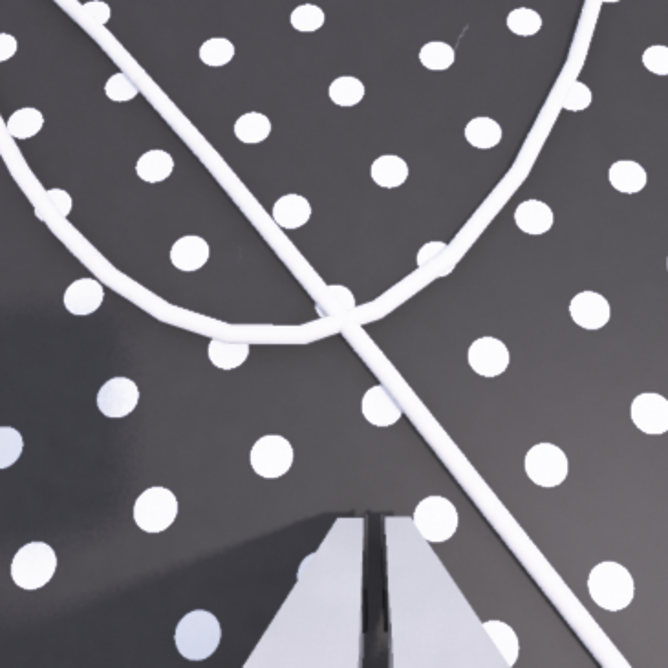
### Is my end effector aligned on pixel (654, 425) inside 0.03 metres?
no

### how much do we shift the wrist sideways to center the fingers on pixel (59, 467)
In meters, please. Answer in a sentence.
The lateral move that lines the hand up with pixel (59, 467) is 0.060 metres left.

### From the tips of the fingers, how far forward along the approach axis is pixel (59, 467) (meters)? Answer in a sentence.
The axial distance from the jaws to pixel (59, 467) is 0.010 metres.

